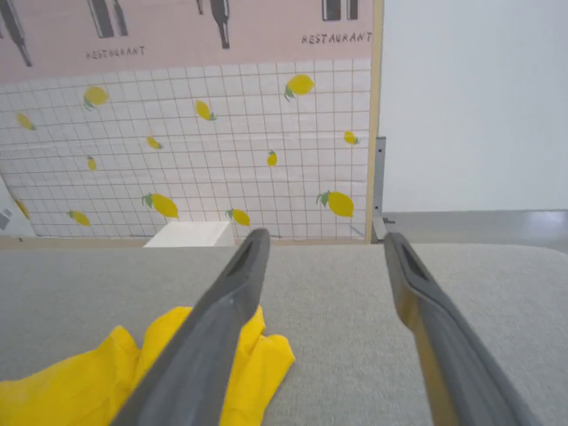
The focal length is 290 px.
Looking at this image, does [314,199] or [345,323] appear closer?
[345,323]

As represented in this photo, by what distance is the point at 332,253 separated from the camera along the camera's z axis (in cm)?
41.7

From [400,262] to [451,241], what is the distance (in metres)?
1.05

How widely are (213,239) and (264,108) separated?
0.41 m

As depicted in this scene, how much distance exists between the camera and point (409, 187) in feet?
3.35

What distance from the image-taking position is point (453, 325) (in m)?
0.07

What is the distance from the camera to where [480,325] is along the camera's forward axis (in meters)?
0.27

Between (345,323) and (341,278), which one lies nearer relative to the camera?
(345,323)

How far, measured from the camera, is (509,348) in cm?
24.4

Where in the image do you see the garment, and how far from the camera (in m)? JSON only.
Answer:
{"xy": [115, 378], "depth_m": 0.245}

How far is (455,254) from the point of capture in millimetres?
387

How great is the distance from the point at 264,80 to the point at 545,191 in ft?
3.41

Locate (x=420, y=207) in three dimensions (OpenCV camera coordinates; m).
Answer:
(0.514, -0.022, 1.049)

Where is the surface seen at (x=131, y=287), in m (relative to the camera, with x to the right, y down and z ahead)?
(-0.192, 0.095, 0.389)

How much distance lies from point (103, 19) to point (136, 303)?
789mm

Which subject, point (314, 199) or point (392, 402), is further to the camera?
point (314, 199)

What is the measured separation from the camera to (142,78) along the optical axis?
2.723 feet

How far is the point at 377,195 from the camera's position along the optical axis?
101.5 centimetres
